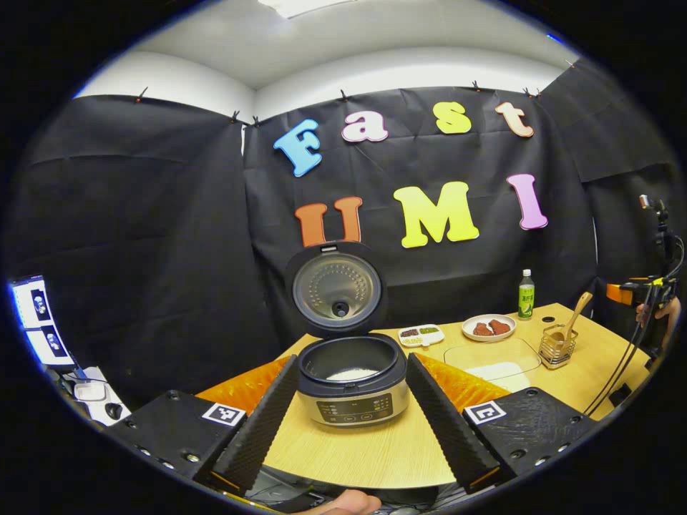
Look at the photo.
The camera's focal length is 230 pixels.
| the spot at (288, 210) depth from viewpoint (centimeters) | 105.0 |
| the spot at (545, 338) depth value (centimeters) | 35.4 |
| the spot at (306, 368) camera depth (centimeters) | 38.0 |
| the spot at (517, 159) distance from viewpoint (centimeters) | 74.0 |
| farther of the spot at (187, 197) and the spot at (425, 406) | spot at (187, 197) |
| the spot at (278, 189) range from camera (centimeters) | 105.7 |
